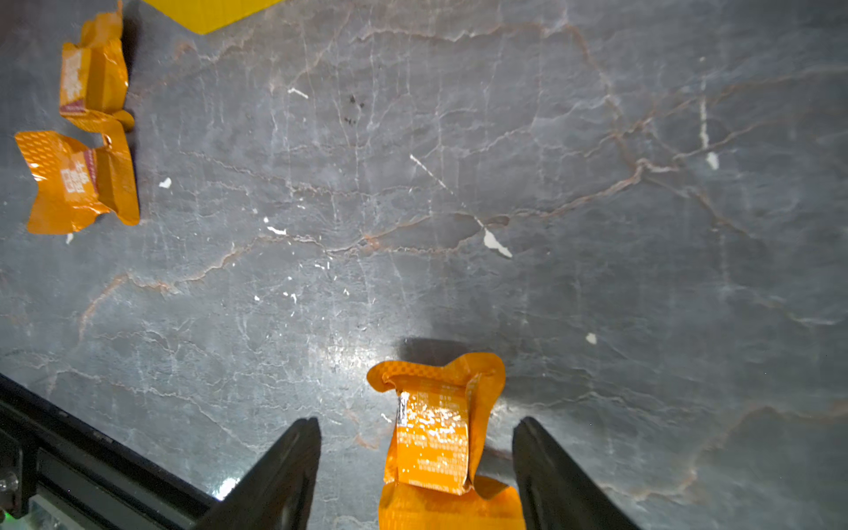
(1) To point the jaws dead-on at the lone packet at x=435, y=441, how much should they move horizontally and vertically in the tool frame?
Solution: right: 8 mm, down: 36 mm
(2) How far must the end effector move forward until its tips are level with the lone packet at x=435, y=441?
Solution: 22 mm
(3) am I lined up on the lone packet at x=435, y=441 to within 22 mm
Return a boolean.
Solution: false
